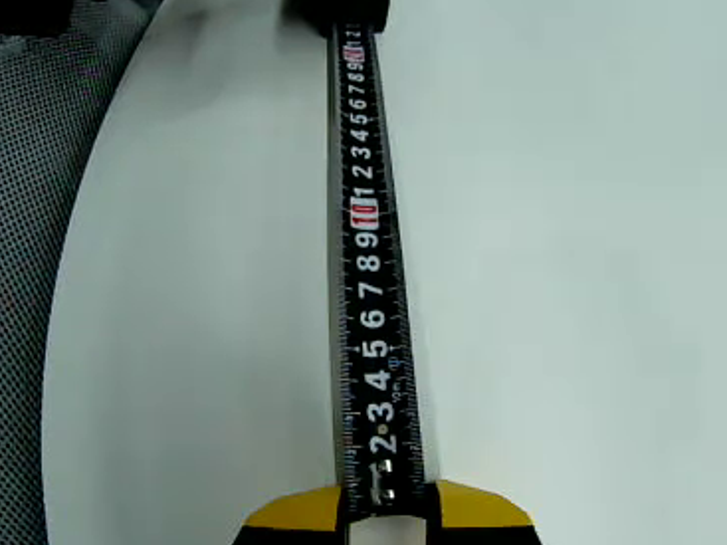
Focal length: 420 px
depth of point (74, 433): 13.9 cm.
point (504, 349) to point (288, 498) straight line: 8.8 cm.
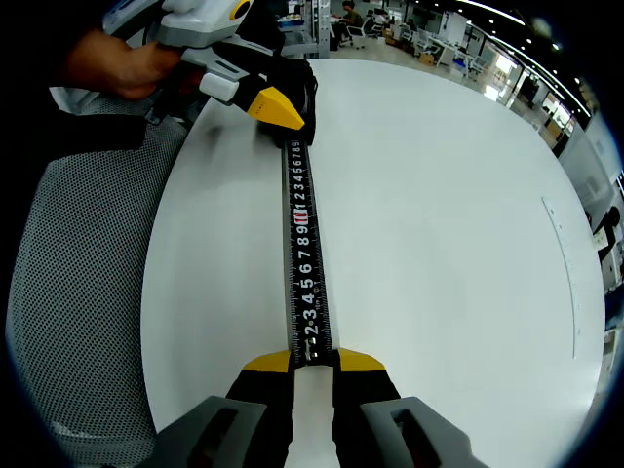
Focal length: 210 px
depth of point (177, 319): 13.4 cm.
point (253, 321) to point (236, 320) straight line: 1.3 cm.
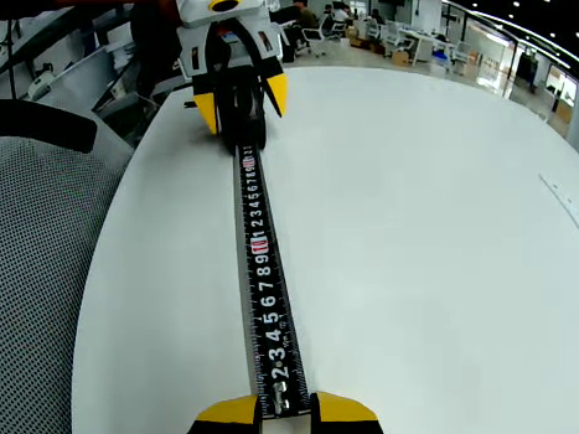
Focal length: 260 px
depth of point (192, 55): 23.2 cm.
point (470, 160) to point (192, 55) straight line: 33.2 cm.
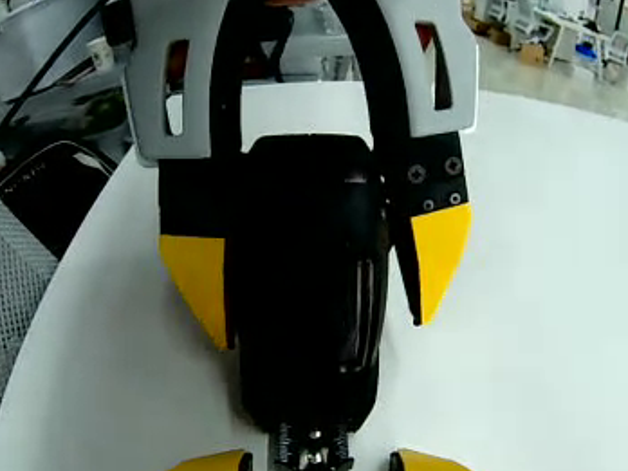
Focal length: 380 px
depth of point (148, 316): 17.9 cm.
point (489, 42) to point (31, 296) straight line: 454.3 cm.
